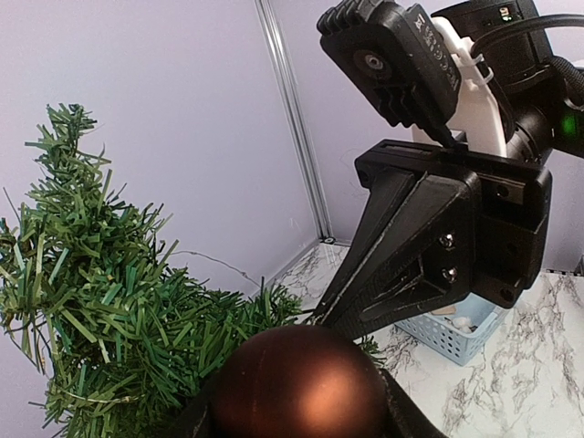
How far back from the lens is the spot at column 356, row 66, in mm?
100 millimeters from the camera.

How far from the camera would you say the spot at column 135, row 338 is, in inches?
Around 3.6 inches.

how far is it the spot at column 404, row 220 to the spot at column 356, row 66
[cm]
Somewhere around 6.3 centimeters.

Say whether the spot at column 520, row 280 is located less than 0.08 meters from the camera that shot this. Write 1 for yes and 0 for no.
0

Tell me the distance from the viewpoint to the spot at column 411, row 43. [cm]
7.9 centimeters.

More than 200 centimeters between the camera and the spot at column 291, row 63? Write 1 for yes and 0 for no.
0

